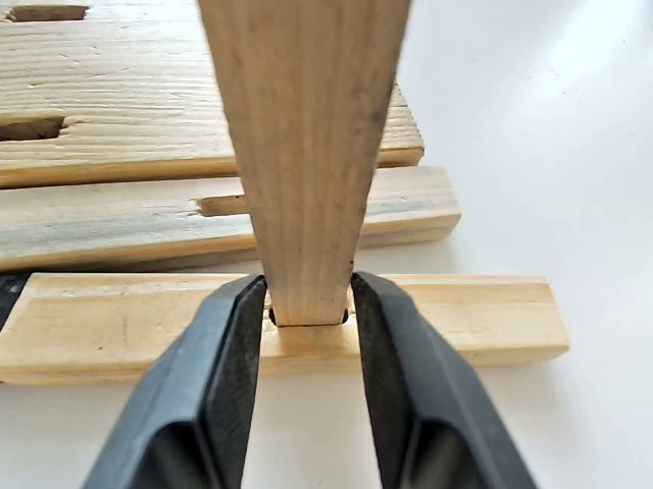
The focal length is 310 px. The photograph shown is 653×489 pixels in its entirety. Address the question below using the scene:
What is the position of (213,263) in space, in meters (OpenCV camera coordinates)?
(-0.047, 0.000, 0.136)

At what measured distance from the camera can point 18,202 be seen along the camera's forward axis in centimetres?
11.5

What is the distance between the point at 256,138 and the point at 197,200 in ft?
0.279

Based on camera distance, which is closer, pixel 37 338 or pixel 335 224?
pixel 335 224

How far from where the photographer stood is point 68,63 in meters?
0.145

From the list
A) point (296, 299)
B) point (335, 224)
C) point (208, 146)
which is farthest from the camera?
point (208, 146)

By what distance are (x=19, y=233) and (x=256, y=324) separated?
0.096 meters

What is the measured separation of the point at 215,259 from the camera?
13.4cm

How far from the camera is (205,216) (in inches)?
4.89

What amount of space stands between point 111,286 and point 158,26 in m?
0.145

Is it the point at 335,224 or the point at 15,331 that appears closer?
the point at 335,224

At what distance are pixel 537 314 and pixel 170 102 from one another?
0.607 ft

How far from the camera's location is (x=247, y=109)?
0.047 metres

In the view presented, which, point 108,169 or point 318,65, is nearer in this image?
point 318,65

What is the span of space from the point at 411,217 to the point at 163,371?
4.63 inches

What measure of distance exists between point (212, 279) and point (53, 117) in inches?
3.94

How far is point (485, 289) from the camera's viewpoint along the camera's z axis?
0.431 feet

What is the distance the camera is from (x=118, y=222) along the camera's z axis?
4.59 inches

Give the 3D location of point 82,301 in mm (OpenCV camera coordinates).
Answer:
(-83, 13, 108)

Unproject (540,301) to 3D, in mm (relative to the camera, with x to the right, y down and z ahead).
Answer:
(94, 16, 133)

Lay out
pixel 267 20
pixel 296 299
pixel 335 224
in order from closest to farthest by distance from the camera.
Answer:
pixel 267 20
pixel 335 224
pixel 296 299

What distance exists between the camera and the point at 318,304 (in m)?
0.098

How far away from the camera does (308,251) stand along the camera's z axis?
74 mm
